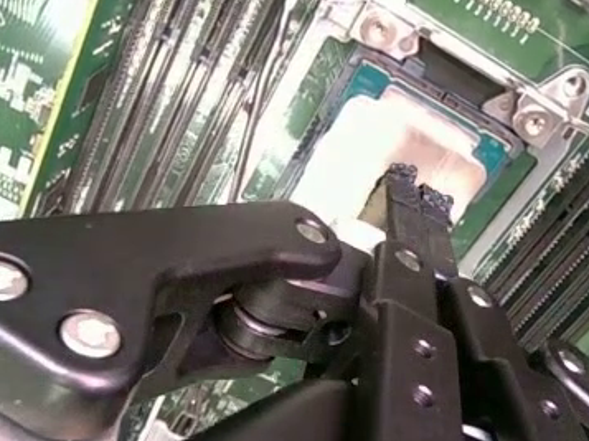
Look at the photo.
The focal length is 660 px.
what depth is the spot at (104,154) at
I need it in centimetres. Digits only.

18.3

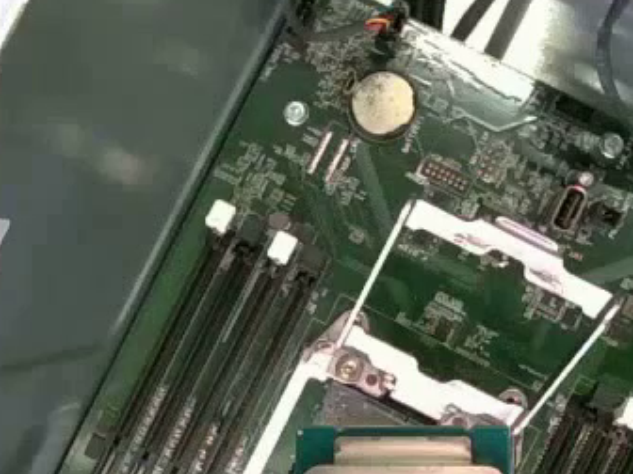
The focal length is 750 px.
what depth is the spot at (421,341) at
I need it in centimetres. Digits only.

23.4

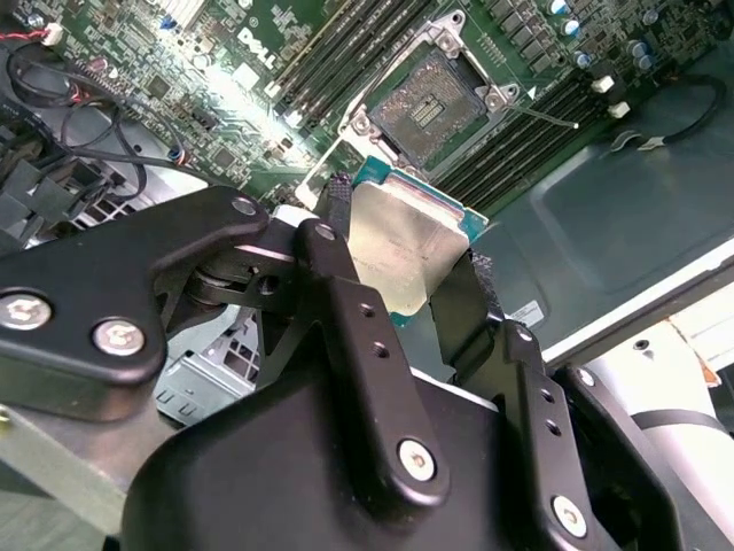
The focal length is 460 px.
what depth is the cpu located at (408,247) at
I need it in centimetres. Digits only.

14.6

